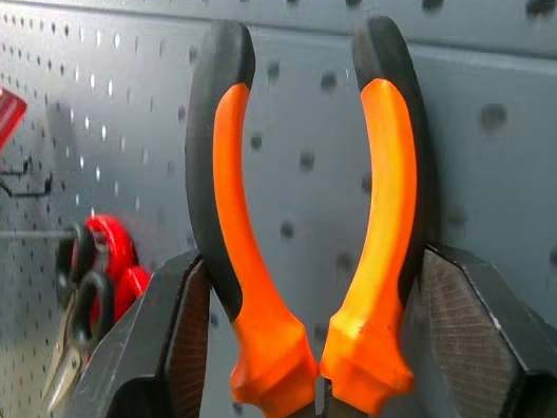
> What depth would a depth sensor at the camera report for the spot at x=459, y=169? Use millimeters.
Roughly 100 mm
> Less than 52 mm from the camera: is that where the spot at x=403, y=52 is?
No
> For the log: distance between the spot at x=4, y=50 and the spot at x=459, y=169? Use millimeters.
Roughly 409 mm
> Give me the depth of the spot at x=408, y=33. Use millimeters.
Roughly 108 mm
